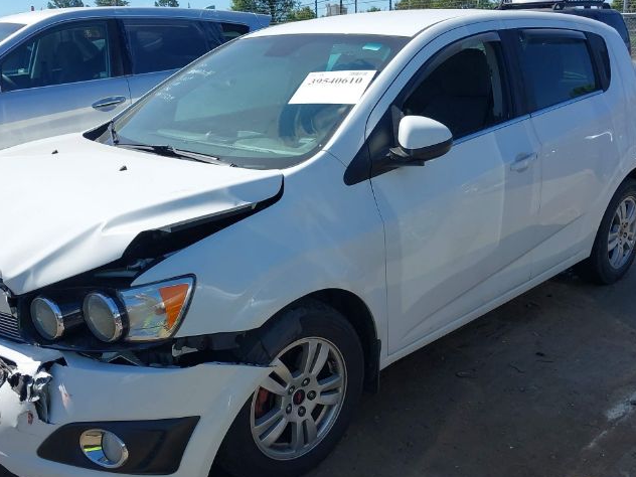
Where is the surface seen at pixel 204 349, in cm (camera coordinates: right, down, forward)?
(-39, 38, 240)

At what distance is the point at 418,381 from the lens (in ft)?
12.4

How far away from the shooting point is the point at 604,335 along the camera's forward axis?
14.3 ft

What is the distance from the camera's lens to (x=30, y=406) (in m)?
2.31

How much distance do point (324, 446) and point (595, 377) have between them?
5.61 feet

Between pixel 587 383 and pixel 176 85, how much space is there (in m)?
2.78

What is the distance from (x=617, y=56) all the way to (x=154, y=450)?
4.05 m

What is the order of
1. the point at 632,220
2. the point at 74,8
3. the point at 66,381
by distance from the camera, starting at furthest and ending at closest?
the point at 74,8 > the point at 632,220 > the point at 66,381

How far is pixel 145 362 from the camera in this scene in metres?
2.34

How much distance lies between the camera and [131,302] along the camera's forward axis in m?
2.31

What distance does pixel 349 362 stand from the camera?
2.98m

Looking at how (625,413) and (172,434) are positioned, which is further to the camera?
(625,413)

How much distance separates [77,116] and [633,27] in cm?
1810

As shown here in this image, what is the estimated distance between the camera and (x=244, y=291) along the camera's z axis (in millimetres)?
2452

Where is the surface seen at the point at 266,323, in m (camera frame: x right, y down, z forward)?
(-0.19, 0.31, 2.57)

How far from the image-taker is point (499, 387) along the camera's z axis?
12.2 feet

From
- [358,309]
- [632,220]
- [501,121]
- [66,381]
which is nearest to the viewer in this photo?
[66,381]

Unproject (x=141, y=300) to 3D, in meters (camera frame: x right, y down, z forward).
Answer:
(-0.59, 0.21, 2.32)

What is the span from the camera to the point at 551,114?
4069 millimetres

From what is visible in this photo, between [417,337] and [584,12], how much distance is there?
32.9 ft

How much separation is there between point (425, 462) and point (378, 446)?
227mm

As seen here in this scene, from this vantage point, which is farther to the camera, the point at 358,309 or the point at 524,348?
the point at 524,348

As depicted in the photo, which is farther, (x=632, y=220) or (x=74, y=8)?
(x=74, y=8)
